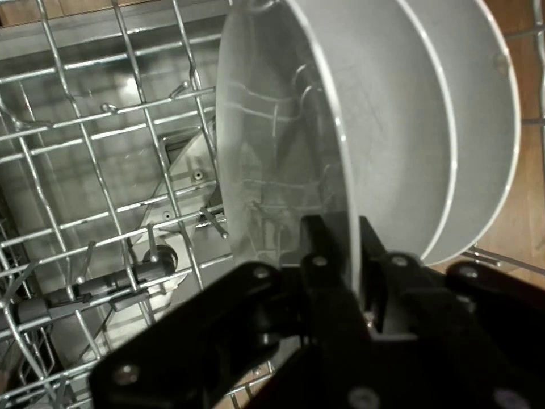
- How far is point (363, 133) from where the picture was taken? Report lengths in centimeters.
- I'd estimate 22.9 centimeters.
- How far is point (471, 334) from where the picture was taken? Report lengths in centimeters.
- I'd estimate 9.0 centimeters.
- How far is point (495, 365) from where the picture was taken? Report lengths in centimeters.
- I'd estimate 7.9 centimeters.
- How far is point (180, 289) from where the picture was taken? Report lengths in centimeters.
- I'd estimate 36.7 centimeters.
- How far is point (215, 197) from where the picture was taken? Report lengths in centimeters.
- I'd estimate 35.4 centimeters.
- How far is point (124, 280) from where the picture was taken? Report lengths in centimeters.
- I'd estimate 31.3 centimeters.
